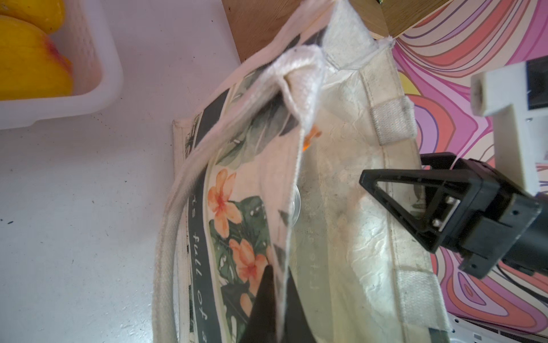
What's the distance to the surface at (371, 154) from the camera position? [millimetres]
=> 203
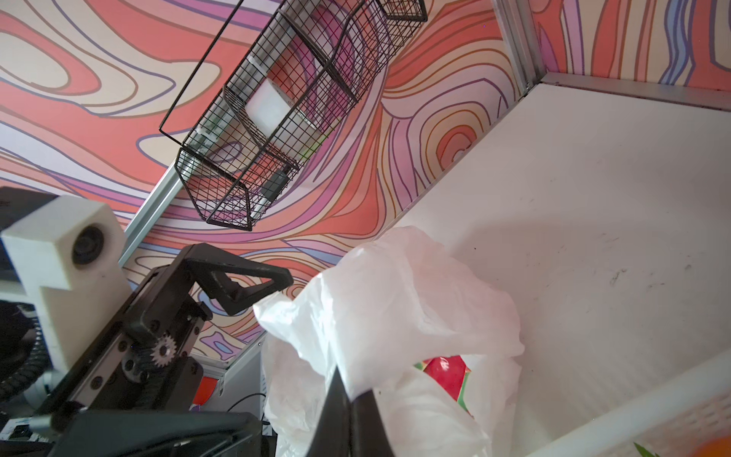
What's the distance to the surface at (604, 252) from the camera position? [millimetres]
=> 299
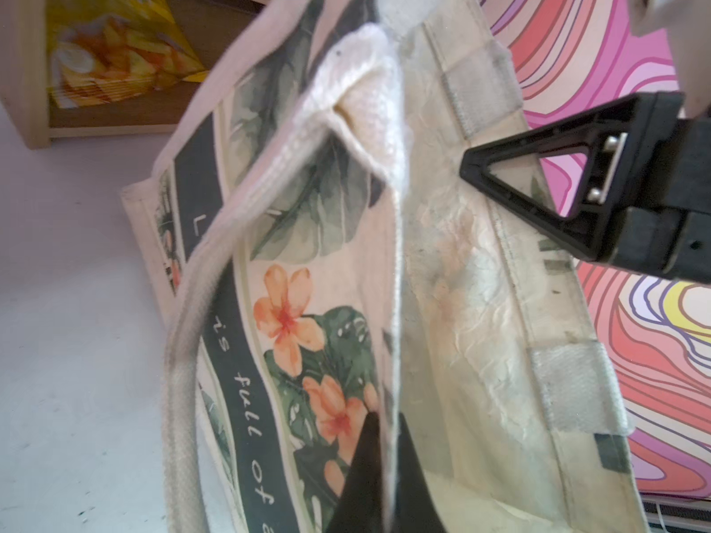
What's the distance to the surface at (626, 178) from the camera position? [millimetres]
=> 110
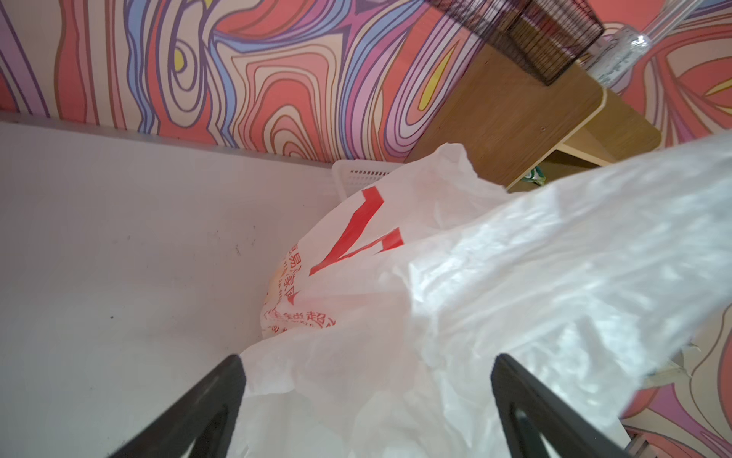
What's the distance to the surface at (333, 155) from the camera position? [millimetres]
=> 656
